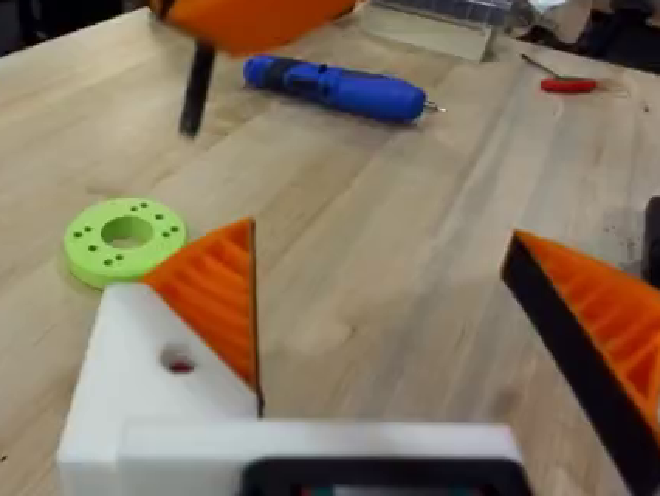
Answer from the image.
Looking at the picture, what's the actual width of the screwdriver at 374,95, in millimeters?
Roughly 42 millimeters.

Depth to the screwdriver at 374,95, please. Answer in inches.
Roughly 23.8 inches.

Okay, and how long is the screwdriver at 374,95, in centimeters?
Roughly 23.6 centimeters.

